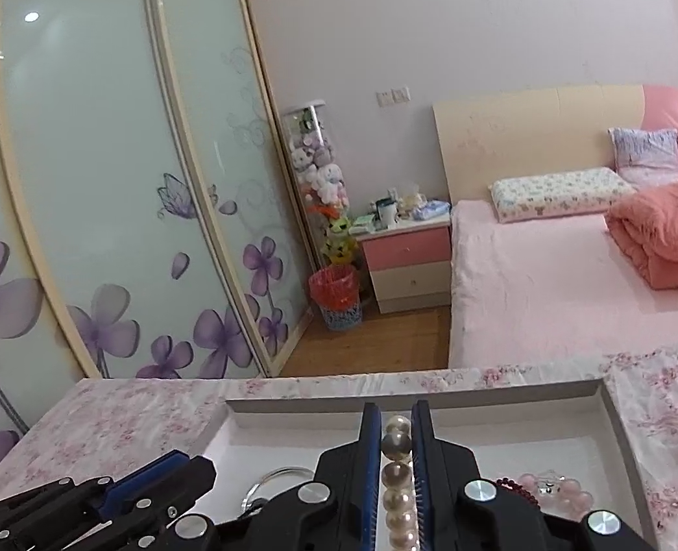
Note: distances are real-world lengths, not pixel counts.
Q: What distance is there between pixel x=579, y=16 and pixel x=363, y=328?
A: around 2.09 m
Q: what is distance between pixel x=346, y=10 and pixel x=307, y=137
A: around 0.78 m
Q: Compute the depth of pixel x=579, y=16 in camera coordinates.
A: around 1.52 m
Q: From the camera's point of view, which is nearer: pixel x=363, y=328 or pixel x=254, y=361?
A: pixel x=254, y=361
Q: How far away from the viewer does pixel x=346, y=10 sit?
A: around 1.88 m
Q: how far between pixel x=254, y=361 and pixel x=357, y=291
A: around 0.65 m
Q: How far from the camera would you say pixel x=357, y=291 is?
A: around 2.08 m
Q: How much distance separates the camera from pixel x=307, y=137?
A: around 2.03 m
